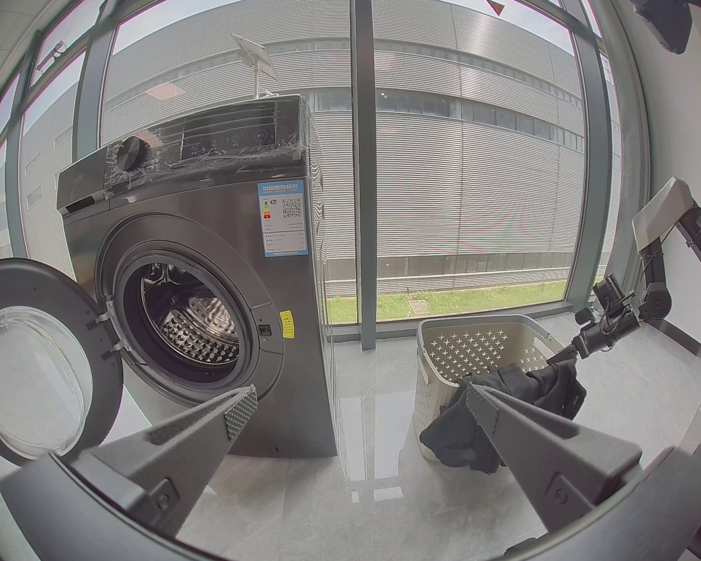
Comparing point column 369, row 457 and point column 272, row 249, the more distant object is point column 369, row 457.
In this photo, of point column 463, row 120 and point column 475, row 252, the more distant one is point column 475, row 252.
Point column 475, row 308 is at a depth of 1.19 metres.
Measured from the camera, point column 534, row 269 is 1.13 metres away.
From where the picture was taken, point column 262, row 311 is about 0.38 metres away.
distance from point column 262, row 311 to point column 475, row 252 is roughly 1.07 metres
